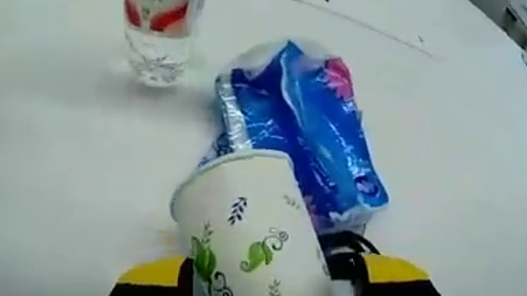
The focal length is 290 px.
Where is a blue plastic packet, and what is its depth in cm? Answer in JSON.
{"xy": [285, 96], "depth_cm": 20.0}
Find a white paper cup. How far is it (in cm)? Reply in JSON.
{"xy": [240, 213], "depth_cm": 11.0}
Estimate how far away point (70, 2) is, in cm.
23.1
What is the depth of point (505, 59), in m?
0.732
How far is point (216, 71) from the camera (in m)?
0.253
